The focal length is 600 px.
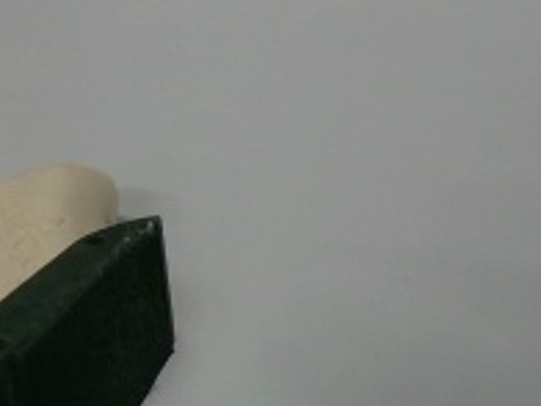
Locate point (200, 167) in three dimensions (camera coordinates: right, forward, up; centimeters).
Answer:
(-2.8, 26.1, 1.5)

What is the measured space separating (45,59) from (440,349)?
1.208 ft

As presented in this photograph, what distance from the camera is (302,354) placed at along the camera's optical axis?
167mm

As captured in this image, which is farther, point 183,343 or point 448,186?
point 448,186

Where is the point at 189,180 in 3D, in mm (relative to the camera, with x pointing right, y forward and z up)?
(-32, 254, 9)

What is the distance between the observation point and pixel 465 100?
9.71 inches

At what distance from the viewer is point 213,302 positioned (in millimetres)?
193

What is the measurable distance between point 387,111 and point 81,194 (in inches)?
4.94

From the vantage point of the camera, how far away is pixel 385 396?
0.486 feet

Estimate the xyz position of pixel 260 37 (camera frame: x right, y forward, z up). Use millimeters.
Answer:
(-5, 373, 101)

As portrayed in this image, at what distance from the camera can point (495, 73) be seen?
260 mm

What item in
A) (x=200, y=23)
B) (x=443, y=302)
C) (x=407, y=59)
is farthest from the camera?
(x=200, y=23)

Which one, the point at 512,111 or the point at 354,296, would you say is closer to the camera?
the point at 354,296

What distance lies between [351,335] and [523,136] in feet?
0.353

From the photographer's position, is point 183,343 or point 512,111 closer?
point 183,343

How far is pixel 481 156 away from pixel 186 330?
120 mm

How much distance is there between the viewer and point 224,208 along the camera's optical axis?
9.11 inches

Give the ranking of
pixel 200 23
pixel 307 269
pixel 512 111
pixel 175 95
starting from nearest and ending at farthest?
pixel 307 269
pixel 512 111
pixel 175 95
pixel 200 23

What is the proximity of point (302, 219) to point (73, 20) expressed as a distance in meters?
0.363

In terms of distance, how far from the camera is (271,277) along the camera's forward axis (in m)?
0.194

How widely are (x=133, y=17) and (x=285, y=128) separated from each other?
9.83 inches

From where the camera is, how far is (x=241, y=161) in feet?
0.839

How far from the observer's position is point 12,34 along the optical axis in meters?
0.512
